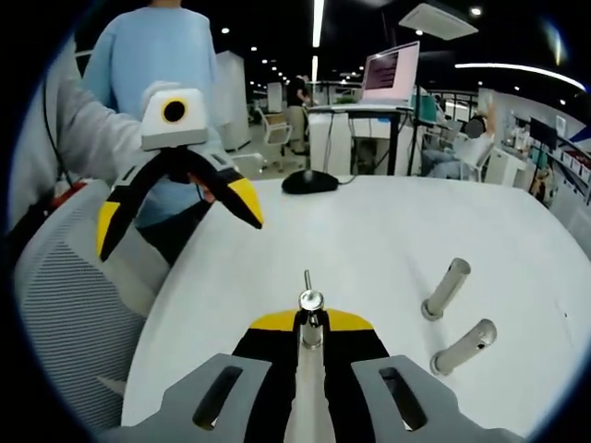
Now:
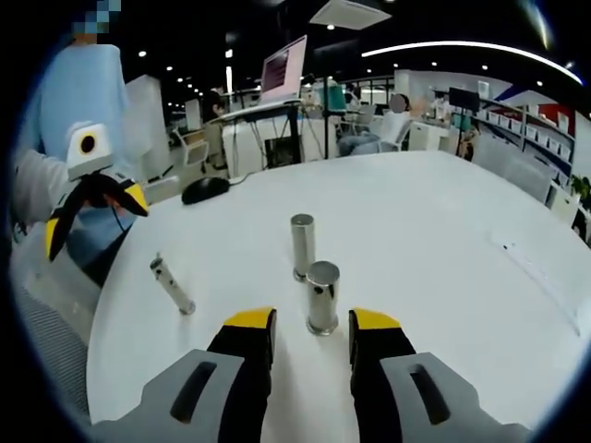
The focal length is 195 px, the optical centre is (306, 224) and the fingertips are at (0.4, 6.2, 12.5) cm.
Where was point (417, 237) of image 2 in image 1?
[512, 289]
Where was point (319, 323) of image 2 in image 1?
[447, 366]
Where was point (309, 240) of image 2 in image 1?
[458, 287]
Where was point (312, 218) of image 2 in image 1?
[467, 265]
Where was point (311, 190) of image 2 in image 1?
[418, 209]
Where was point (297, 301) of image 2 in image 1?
[421, 337]
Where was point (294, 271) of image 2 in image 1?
[422, 306]
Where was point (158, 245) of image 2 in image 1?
[252, 236]
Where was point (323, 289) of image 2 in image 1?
[484, 346]
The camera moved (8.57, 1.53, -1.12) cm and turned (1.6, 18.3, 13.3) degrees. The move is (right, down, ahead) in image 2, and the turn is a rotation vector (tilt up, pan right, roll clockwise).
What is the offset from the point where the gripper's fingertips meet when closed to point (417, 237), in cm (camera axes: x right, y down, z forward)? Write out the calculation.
Same point in image 1: (512, 289)
Lens distortion: too large to triangulate
Depth by eye ≈ 22.9 cm
Right of the camera ≈ 14.8 cm
Down from the camera ≈ 1.7 cm
From the fingertips = (right, down, depth) - fingertips = (14.8, 1.7, 22.9) - (0.4, 6.2, 12.5) = (14.4, -4.5, 10.4) cm
If I closed now, would that point be between the fingertips? no
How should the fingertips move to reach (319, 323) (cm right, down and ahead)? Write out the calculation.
Same point in image 1: (447, 366)
Lens distortion: too large to triangulate
Depth by eye ≈ 13.1 cm
Right of the camera ≈ 0.9 cm
Down from the camera ≈ 7.3 cm
From the fingertips = (right, down, depth) - fingertips = (0.9, 7.3, 13.1) - (0.4, 6.2, 12.5) = (0.5, 1.1, 0.6) cm
If I closed now, would that point be between the fingertips? maybe
